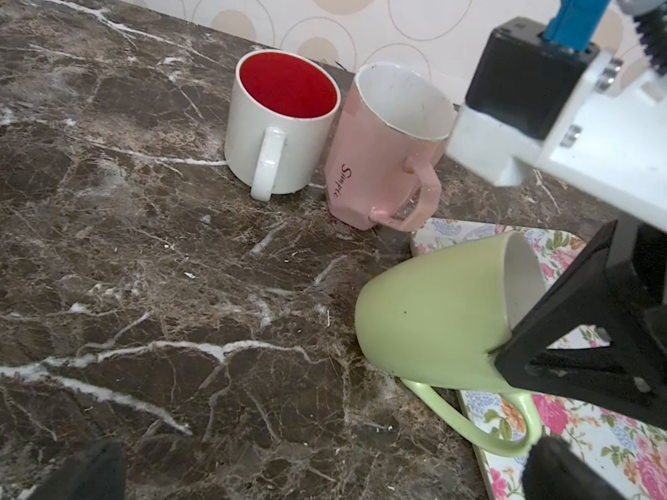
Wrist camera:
Question: Which side border of the image, left or right, has less space between it and the flowered tray near column 647, row 459?
Answer: right

Question: With the camera held level facing north, which way from centre lies the flowered tray near column 647, row 459, east or west?
Answer: east

